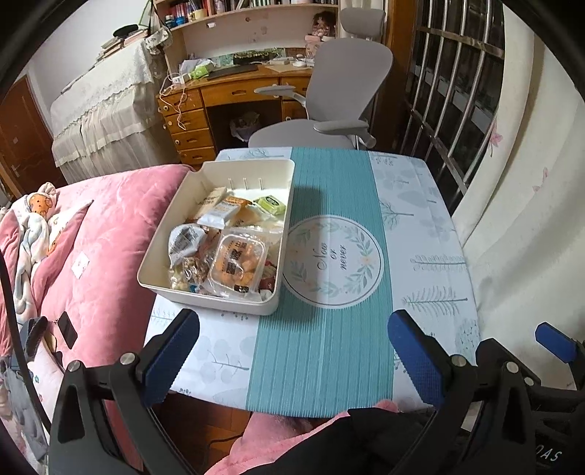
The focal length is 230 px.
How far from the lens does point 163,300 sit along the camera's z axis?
0.39 m

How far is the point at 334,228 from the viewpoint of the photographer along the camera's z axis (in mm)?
466

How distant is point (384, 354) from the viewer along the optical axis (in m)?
0.32

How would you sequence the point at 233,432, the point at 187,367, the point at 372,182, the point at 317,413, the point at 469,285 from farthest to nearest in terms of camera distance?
the point at 233,432 > the point at 372,182 > the point at 469,285 > the point at 187,367 > the point at 317,413

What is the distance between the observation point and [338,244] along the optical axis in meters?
0.44

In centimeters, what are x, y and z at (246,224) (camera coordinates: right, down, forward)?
(-9.0, -4.8, 44.0)

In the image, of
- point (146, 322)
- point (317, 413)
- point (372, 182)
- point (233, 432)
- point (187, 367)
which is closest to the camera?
point (317, 413)

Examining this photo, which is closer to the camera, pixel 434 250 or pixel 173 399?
pixel 434 250

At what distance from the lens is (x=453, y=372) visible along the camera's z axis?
0.196ft

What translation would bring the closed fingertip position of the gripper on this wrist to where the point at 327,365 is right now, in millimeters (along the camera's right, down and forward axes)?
(57, 151, 190)

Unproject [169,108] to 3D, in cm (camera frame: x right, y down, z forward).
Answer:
(-80.9, -92.7, 112.0)

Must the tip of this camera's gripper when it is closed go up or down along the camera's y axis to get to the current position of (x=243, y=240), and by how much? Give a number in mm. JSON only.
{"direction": "up", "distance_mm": 46}

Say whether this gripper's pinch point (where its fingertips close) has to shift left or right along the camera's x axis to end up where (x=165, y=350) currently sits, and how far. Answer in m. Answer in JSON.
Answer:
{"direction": "left", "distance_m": 0.052}

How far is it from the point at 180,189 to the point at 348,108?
2.540 feet

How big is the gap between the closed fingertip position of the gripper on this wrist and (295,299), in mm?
262

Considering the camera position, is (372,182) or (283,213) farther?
(372,182)

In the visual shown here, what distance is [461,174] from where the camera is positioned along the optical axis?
472 millimetres

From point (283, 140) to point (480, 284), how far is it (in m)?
0.99

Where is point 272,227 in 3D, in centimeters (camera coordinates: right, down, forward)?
(-3.9, -4.3, 45.6)

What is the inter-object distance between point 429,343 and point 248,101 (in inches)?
56.42

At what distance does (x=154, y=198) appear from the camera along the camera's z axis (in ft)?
2.43

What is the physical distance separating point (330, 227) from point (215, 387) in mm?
377

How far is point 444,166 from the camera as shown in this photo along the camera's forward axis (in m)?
0.55

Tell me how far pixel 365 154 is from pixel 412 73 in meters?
0.55

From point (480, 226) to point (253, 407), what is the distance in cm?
54.8

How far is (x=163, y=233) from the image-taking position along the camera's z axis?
38.9cm

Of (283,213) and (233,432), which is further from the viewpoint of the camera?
(233,432)
